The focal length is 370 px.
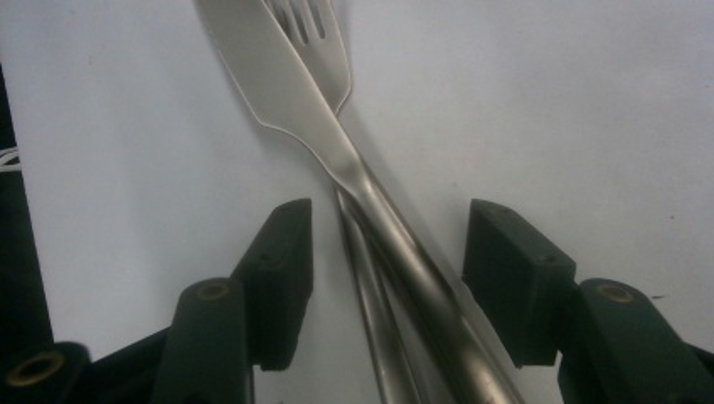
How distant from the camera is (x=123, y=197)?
127mm

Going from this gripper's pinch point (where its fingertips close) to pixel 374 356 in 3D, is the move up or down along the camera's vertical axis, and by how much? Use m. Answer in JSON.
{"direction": "down", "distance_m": 0.038}

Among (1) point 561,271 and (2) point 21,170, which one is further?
(2) point 21,170

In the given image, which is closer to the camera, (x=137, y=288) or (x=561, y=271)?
(x=561, y=271)

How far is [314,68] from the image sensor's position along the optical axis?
0.121 m

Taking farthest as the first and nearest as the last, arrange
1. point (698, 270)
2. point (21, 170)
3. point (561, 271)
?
point (21, 170), point (698, 270), point (561, 271)

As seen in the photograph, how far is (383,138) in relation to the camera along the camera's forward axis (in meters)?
0.118

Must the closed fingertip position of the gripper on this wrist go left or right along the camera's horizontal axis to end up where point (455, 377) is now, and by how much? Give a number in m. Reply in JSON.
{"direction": "right", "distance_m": 0.019}

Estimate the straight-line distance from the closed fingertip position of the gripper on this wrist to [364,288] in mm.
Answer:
19

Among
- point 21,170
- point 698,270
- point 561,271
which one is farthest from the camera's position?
point 21,170

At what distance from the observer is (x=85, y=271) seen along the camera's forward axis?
0.126 metres

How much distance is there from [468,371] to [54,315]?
137 mm

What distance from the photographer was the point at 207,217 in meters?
0.122

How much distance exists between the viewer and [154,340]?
0.211 ft

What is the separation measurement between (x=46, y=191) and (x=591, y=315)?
167mm

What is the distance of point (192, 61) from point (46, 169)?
2.61 inches

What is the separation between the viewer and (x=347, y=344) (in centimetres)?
11.4

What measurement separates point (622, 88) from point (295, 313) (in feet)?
0.382

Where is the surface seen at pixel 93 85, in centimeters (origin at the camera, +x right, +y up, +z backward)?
(-9.5, 4.3, -13.2)

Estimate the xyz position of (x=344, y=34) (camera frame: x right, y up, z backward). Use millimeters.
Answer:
(-4, 57, -123)

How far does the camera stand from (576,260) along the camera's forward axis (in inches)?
4.27

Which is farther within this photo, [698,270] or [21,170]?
[21,170]

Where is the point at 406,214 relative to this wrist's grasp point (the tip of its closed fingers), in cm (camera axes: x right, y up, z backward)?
(0.7, 0.5, -0.3)

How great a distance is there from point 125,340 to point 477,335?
114 millimetres

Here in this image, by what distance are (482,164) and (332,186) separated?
47mm

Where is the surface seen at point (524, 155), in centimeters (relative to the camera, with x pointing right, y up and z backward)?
(5.2, 1.5, -11.3)

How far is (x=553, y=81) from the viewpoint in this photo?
114 millimetres
